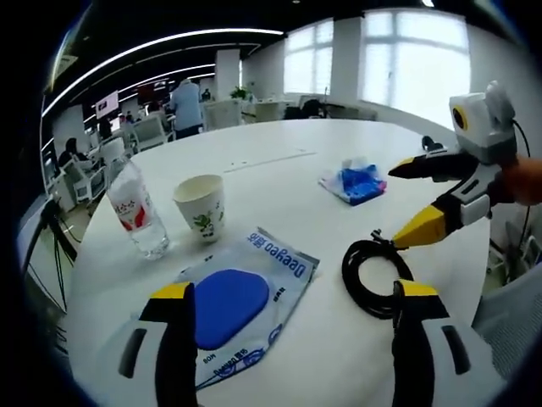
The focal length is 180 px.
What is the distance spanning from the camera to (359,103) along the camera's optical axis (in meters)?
2.305

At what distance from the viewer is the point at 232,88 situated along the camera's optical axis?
4.585 m

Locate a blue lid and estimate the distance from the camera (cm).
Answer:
(233, 302), 16.7 cm

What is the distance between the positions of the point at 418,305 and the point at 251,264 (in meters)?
0.186

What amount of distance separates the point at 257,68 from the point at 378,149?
5.932 metres

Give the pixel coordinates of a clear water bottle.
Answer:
[138, 209]

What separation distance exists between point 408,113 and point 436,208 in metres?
2.496

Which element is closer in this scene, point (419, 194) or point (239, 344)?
point (239, 344)

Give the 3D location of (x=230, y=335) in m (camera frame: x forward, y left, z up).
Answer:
(0.138, 0.057, -0.124)

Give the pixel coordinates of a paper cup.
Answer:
(201,206)

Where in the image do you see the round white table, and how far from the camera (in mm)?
[279, 182], 390 mm

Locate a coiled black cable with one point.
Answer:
[373,275]

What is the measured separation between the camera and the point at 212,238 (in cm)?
24.2

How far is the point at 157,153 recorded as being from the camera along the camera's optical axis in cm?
62.8

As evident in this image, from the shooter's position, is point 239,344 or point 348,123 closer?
point 239,344

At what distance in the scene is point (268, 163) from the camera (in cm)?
47.7

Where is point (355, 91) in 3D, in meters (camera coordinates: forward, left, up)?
(2.271, -1.062, 1.882)

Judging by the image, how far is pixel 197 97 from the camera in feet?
6.146

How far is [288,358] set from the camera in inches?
5.07

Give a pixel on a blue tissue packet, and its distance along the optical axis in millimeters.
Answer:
(356, 181), 362 millimeters

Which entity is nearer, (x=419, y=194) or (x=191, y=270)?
(x=191, y=270)

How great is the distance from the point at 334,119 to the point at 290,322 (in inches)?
52.60

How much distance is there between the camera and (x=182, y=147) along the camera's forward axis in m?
0.650
